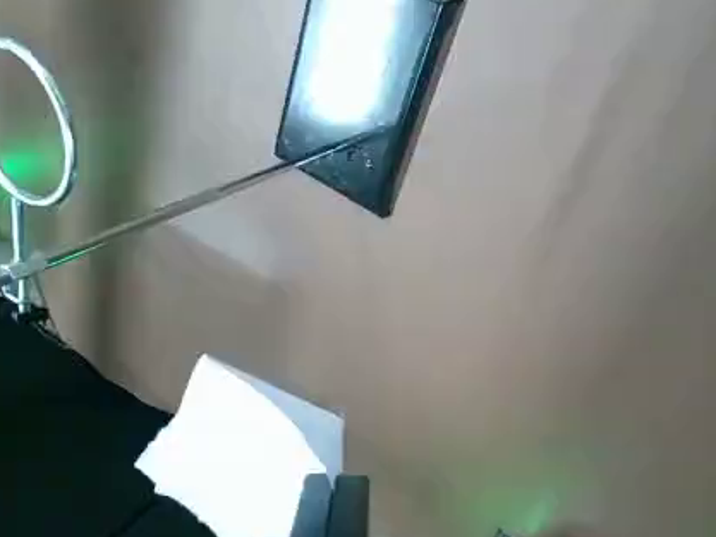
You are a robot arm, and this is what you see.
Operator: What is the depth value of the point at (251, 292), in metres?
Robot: 0.768 m.
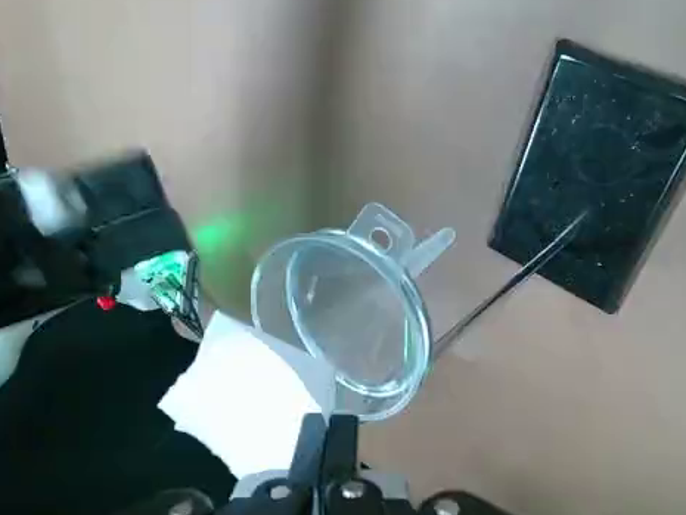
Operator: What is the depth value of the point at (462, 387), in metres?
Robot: 0.681 m.
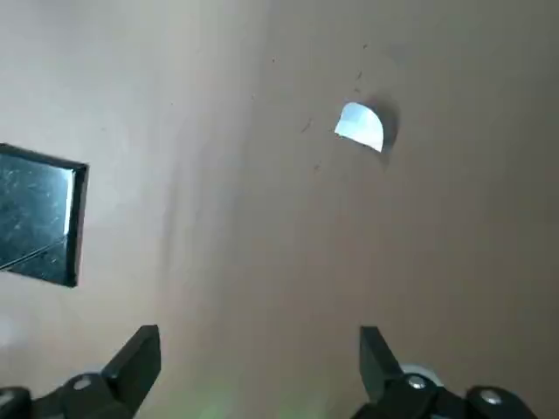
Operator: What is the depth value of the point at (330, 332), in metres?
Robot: 0.554 m.
